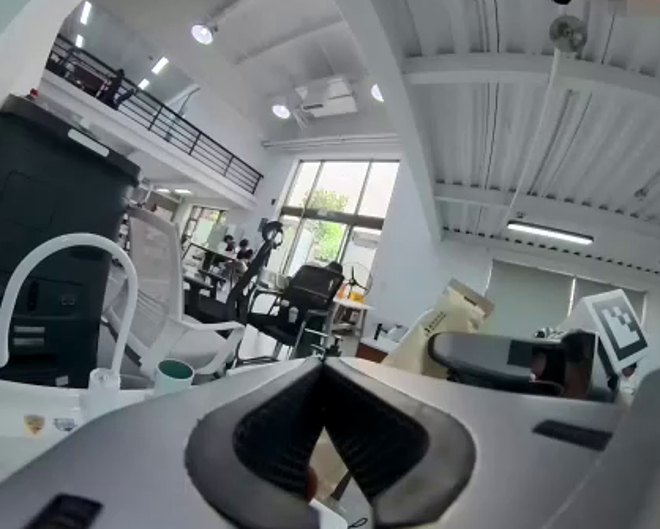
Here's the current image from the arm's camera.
Operator: How far do you reckon the point at (277, 229) is from the point at (346, 242), in metres? A rough figure will do. Digits only.
Robot: 3.8
Operator: Which one's nearer, the point at (498, 150) or the packet at (449, 313)?
Robot: packet at (449, 313)
Operator: I'd like the distance from the camera to the point at (346, 242). (Unit: metres) A rough figure will do. Digits only.
Robot: 5.3
Operator: Can you estimate how far the packet at (449, 313) is from the point at (498, 150), in metres? A rough figure will do. Digits only.
Robot: 2.6
Operator: Which of the point at (182, 381) and the point at (215, 294) is at the greater distance from the camera?
Robot: point at (215, 294)
Operator: How much farther than the point at (199, 349) is the point at (277, 229) from the camera, in metres? A rough figure will do. Digits only.
Robot: 0.7
